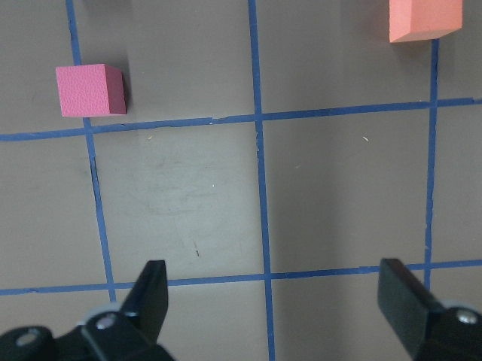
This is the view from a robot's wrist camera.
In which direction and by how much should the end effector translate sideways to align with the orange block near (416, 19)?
My estimate is 173 mm right.
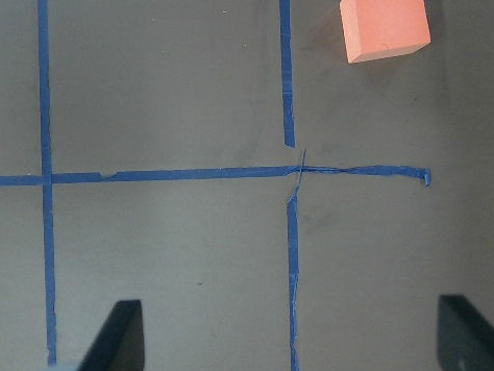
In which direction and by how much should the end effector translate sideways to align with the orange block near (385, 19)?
My estimate is 98 mm right.
